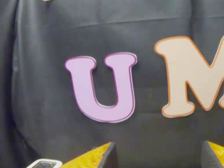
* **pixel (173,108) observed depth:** 63.3 cm
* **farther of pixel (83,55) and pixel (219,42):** Pixel (83,55)
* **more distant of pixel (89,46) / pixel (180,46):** Pixel (89,46)
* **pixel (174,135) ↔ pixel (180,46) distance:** 37.4 cm
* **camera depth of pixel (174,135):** 64.9 cm
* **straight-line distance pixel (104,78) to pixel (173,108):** 28.3 cm
